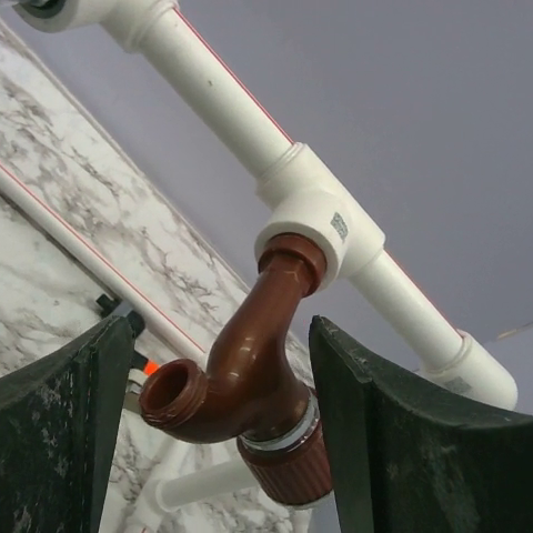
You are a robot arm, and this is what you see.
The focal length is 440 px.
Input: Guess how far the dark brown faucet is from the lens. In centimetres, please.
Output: 13.2 centimeters
